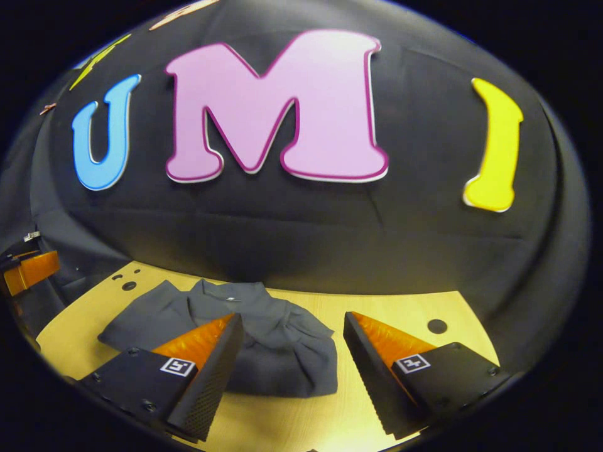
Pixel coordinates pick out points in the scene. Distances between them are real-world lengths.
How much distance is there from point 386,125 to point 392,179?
0.095 meters

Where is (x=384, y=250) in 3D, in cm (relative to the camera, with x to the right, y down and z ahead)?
(16.5, 5.4, 37.0)

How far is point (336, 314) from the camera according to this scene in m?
0.410

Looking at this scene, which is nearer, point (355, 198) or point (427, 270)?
point (355, 198)

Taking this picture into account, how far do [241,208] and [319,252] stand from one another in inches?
6.94

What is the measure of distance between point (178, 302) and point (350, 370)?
1.424ft

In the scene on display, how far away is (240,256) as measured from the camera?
422 mm

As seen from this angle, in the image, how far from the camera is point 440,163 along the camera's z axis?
0.828ft

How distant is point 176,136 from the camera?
10.26 inches

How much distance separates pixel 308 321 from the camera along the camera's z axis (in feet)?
1.230

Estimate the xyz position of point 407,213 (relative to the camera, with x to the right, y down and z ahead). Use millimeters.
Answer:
(183, -26, 313)

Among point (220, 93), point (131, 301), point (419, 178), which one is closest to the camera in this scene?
point (220, 93)

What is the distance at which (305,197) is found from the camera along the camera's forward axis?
0.313 metres

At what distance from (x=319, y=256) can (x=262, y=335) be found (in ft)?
0.709

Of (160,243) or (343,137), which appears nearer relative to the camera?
(343,137)

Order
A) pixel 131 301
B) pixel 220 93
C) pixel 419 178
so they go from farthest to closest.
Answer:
pixel 131 301 > pixel 419 178 > pixel 220 93

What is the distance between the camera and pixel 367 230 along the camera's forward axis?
34.3 cm

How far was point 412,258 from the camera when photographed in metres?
0.376

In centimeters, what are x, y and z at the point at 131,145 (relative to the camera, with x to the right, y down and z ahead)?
(-34.5, -19.5, 27.0)

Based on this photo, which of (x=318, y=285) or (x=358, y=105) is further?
(x=318, y=285)

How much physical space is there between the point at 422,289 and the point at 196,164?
60.1 cm

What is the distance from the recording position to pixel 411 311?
395 mm

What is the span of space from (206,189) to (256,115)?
6.52 inches
